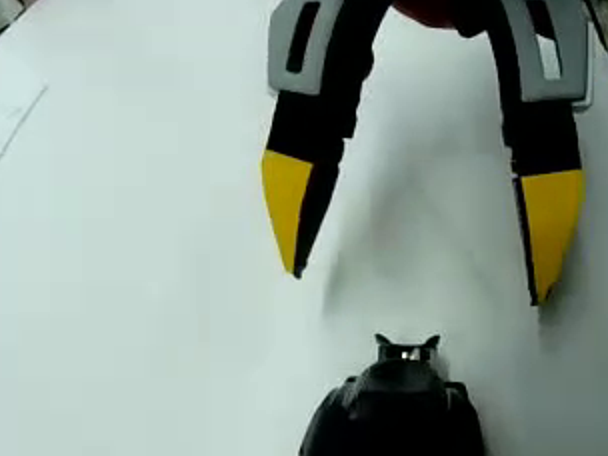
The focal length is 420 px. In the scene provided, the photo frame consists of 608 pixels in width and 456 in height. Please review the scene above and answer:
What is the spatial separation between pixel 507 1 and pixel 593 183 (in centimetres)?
13.6

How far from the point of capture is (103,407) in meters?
0.19

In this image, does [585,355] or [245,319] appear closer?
[585,355]

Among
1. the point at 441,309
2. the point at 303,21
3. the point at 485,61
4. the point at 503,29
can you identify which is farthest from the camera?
the point at 485,61

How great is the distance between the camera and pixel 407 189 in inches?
8.48

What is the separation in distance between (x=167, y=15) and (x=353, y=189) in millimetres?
376

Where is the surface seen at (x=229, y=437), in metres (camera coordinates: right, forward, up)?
(-0.036, 0.166, -0.088)

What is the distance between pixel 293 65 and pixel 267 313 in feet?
0.36

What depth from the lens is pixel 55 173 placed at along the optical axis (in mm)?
317

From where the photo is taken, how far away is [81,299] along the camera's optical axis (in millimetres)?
230

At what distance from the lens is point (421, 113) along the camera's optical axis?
0.804 ft

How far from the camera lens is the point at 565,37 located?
10.4cm

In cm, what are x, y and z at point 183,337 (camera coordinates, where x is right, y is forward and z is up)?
(-6.1, 19.8, -5.1)

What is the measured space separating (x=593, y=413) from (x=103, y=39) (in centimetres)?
60.7

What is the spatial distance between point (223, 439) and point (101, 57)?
44.6 cm

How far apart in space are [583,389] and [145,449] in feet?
0.66

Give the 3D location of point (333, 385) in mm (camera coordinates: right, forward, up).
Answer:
(11, 172, -67)

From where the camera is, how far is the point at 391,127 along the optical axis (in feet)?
0.80

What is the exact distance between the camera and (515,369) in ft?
0.51

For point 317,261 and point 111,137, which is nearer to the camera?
point 317,261

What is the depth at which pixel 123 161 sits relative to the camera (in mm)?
292

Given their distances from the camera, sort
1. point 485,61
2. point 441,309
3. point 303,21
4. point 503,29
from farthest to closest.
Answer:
point 485,61
point 441,309
point 303,21
point 503,29

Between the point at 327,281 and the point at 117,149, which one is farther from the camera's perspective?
the point at 117,149
